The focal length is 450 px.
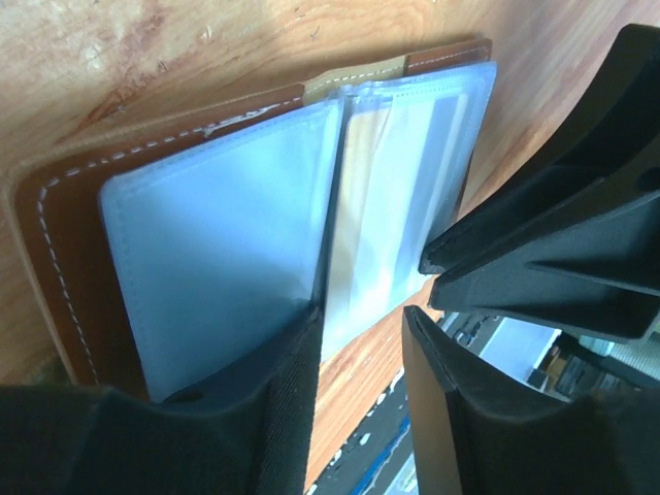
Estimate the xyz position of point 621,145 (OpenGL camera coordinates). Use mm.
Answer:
(111, 39, -161)

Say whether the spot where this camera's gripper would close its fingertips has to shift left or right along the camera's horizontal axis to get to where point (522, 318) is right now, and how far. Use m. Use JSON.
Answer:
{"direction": "right", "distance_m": 0.064}

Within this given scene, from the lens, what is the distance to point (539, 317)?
6.41 inches

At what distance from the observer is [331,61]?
4.43 inches

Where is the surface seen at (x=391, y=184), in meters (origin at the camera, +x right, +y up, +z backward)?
(0.019, 0.020, -0.138)

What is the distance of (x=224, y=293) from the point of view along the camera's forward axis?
101 mm

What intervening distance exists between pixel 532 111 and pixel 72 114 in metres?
0.221

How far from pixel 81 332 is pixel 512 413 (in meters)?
0.074

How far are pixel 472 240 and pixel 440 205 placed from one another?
0.066 ft

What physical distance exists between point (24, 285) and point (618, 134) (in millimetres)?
187

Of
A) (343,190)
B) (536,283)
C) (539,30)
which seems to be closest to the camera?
(343,190)

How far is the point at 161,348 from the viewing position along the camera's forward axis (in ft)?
0.297

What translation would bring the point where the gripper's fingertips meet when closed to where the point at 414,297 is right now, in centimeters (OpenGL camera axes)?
(3.2, -0.4, -6.8)

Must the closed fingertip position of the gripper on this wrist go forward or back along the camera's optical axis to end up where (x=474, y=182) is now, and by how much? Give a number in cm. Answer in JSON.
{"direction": "forward", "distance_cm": 6.4}

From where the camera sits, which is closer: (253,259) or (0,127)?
(0,127)

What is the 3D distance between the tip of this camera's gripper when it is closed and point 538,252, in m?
0.066

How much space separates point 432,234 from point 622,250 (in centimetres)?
6.9

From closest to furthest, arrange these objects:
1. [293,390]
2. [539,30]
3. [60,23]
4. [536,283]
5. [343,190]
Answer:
[60,23] < [293,390] < [343,190] < [536,283] < [539,30]

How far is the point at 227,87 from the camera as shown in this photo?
0.095m

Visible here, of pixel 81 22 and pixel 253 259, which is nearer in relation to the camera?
pixel 81 22

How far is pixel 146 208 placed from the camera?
0.075 meters

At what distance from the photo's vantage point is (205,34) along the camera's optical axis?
0.087m

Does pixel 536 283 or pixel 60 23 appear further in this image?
pixel 536 283

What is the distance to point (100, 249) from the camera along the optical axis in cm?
7.8

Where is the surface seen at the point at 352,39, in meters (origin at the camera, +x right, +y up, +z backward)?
(0.006, 0.054, -0.115)

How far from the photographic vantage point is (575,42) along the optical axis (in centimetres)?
23.5

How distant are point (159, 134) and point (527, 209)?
0.467 feet
